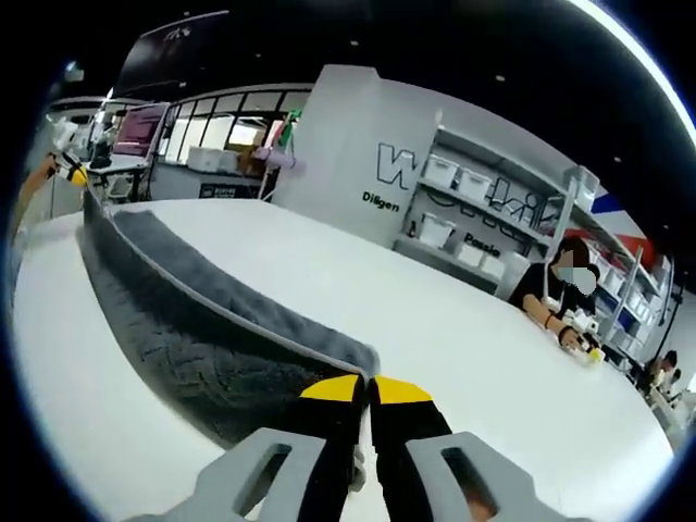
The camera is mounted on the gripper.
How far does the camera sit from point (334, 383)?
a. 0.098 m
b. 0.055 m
a.

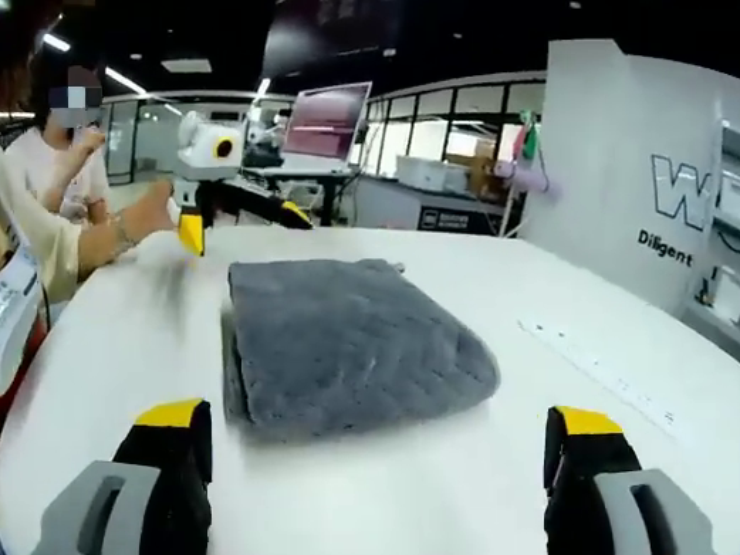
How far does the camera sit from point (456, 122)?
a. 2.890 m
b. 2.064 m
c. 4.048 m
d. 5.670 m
c.

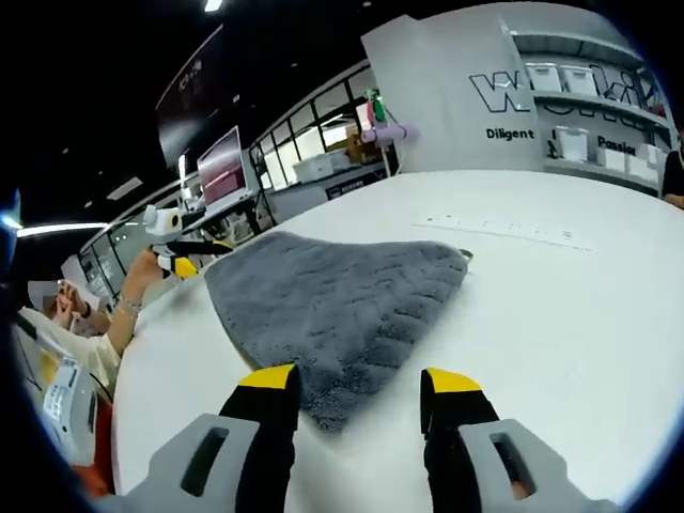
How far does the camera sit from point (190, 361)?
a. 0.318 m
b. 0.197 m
b.

